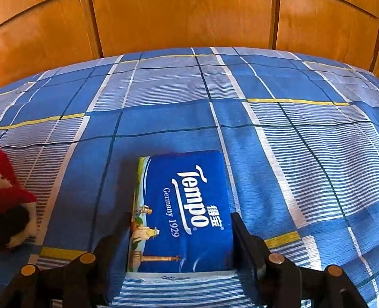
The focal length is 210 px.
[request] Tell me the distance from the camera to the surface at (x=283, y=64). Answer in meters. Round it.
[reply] 0.32 metres.
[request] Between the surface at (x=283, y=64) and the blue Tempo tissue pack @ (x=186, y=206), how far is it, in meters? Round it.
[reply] 0.33 metres.
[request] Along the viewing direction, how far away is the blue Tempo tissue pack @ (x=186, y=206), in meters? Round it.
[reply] 0.10 metres.
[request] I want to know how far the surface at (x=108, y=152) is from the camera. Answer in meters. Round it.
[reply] 0.17 metres.
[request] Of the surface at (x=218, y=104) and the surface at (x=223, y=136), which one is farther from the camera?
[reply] The surface at (x=218, y=104).
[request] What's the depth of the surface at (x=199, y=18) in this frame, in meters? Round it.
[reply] 0.36 metres.
